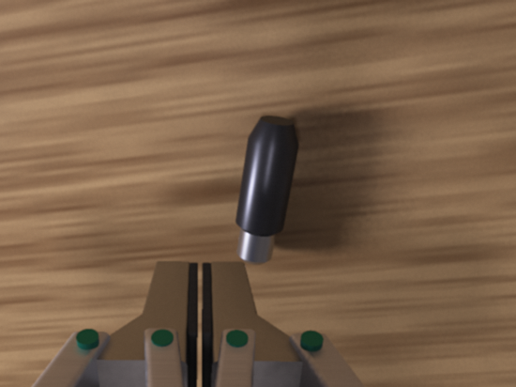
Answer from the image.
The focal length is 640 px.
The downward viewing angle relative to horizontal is 69 degrees.
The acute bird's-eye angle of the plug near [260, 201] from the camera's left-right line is 81 degrees.
